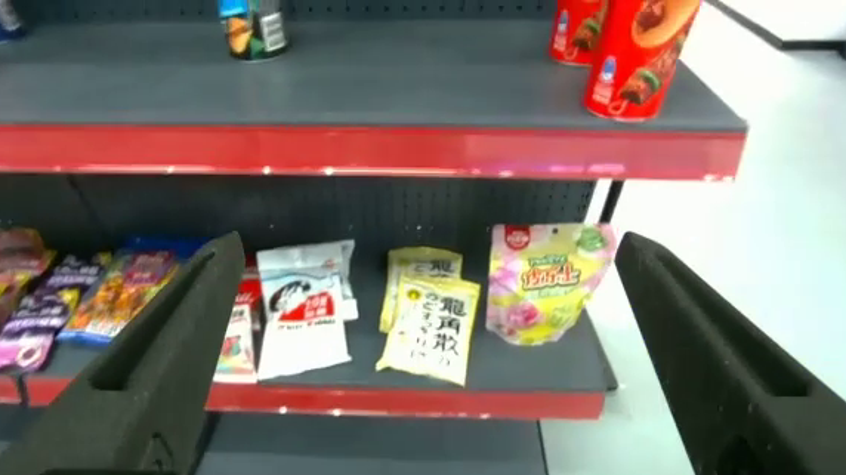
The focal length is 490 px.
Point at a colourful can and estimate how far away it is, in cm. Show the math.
Position in the image: (241, 21)
Opposite edges: (225, 30), (284, 30)
Size in pixels = 284 - 225 = 59 px
Real size: about 6.0 cm
Distance = focal length * real size / size in pixels = 490 * 6.0 / 59 = 49.8 cm
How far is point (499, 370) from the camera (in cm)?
73.0
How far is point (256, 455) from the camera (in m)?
1.041
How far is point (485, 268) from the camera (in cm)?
87.2
